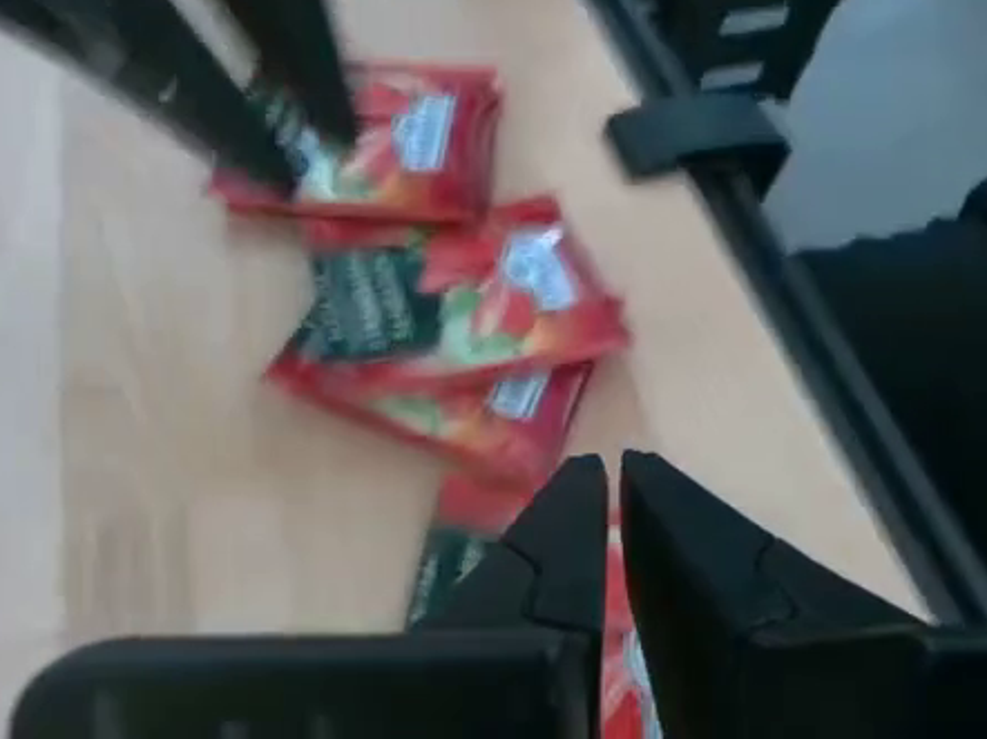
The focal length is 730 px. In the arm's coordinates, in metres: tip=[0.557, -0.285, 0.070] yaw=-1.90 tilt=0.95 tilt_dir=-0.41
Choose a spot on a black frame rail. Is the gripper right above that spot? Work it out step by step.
Black frame rail: at (800, 338)
Spot straight below the gripper: (556, 587)
Gap right in the picture ≈ 0.070 m
Gap up in the picture ≈ 0.070 m
Picture right, in the arm's axes = (cos(yaw), sin(yaw)) = (cos(-1.90), sin(-1.90)) = (-0.323, -0.946)
Picture up, in the arm's axes = (-sin(yaw), cos(yaw)) = (0.946, -0.323)
Move = gap right × picture right + gap up × picture up = 0.070 × (-0.323, -0.946) + 0.070 × (0.946, -0.323) = (0.044, -0.089) m
New position = tip + move = (0.557, -0.285) + (0.044, -0.089) = (0.601, -0.374) m
Length of the move = √(0.044² + (-0.089)²) = 0.099 m
Lined up (within 0.02 m)? 0.099 ≥ 0.02, so no
